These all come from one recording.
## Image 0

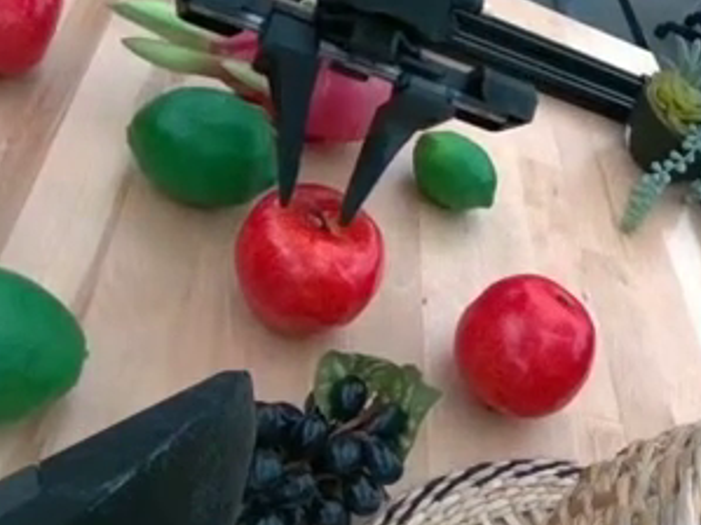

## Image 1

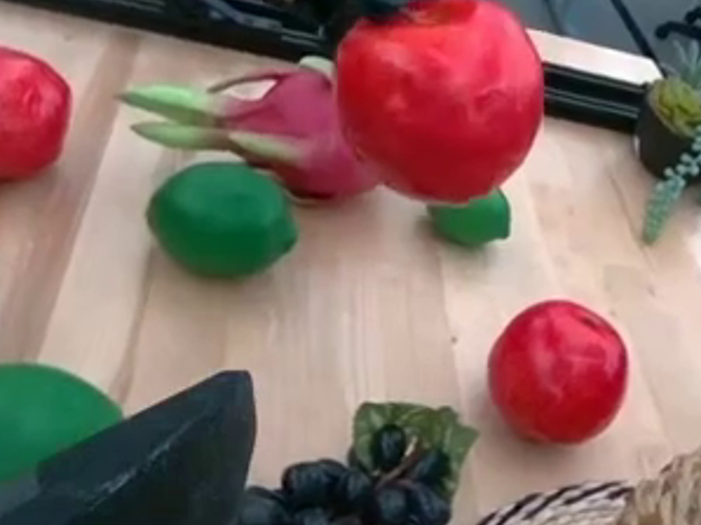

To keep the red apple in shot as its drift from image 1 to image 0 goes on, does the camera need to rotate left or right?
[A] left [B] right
A

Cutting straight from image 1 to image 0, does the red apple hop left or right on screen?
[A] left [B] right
A

